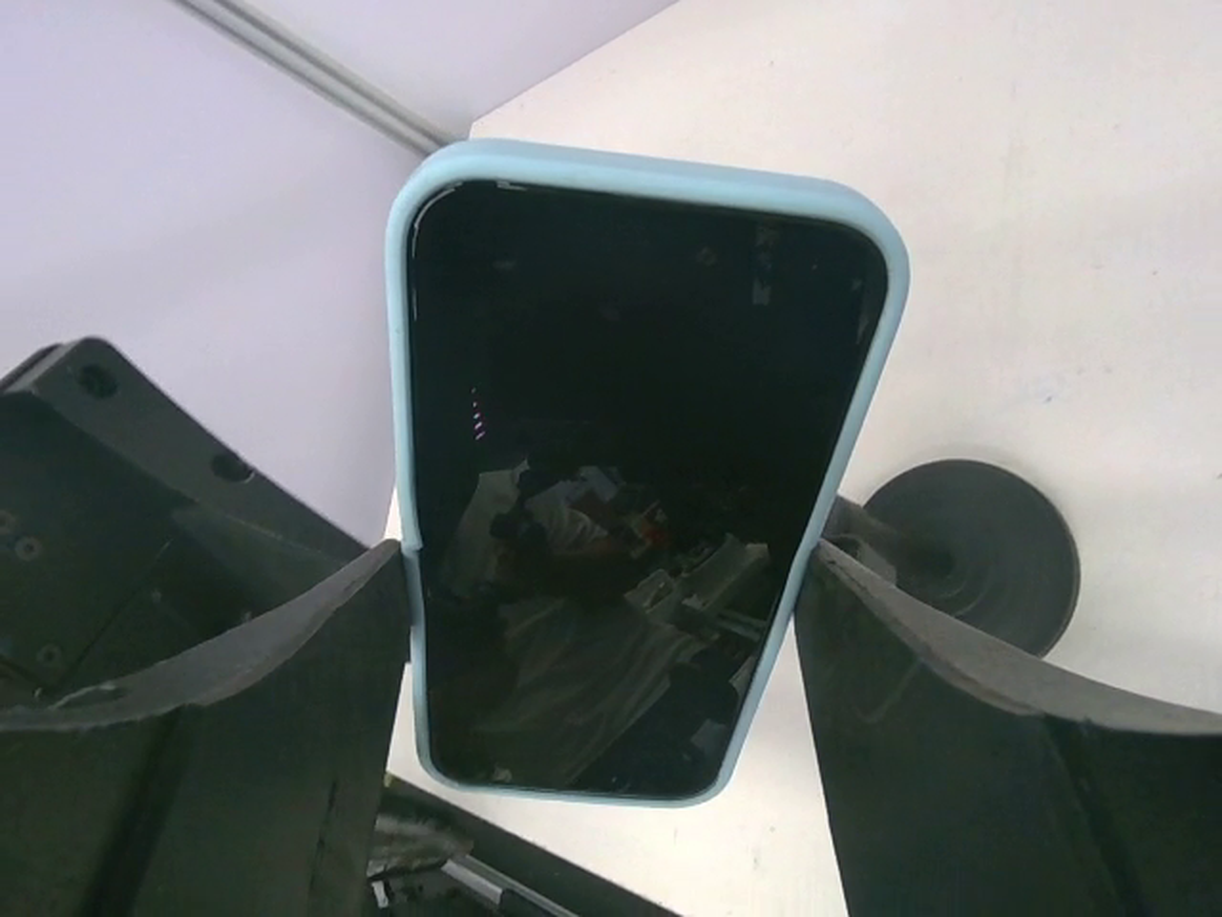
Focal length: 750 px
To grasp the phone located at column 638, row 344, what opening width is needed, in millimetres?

It measures about 74 mm.

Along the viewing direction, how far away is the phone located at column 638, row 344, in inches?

It's 4.4 in away.

